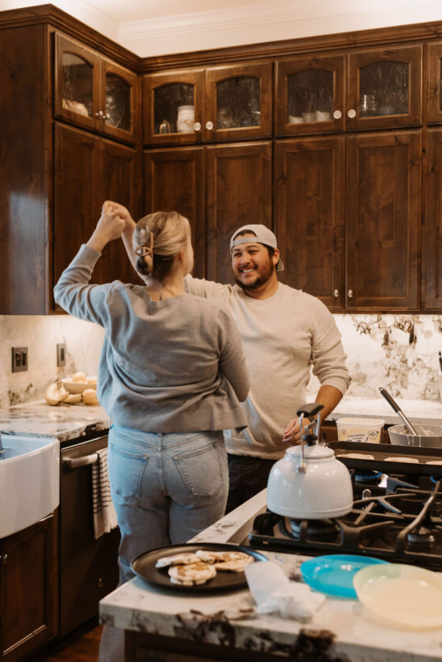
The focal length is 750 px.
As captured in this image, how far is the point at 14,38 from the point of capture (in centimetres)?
326

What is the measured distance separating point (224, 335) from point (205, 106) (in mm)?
2339

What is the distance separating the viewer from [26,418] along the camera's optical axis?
315 cm

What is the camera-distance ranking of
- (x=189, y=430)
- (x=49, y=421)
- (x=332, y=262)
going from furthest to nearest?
(x=332, y=262) → (x=49, y=421) → (x=189, y=430)

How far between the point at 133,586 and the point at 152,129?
3.31 meters

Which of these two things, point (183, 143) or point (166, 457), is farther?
point (183, 143)

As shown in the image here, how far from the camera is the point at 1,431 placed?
113 inches

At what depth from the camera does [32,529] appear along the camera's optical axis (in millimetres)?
2743

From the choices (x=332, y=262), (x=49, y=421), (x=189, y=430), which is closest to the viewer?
(x=189, y=430)

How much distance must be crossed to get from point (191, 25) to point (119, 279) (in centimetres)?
153

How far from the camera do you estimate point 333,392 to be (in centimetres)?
251

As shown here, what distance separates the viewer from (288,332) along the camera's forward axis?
261 cm

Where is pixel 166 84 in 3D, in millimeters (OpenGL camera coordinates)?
(-295, 1337, -4027)

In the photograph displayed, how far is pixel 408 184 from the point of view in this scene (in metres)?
3.60

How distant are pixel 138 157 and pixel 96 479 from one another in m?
1.86

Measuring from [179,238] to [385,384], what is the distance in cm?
234

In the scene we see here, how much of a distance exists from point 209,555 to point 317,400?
130 centimetres

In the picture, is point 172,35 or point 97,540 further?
point 172,35

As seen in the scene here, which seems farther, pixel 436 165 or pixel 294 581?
pixel 436 165

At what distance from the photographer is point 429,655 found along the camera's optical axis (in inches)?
36.1

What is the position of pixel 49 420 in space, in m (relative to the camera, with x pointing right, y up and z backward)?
(-0.72, -0.37, -3.12)

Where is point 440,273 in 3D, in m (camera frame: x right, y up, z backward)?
(1.05, 0.28, -3.56)

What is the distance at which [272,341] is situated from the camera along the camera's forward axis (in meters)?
2.61
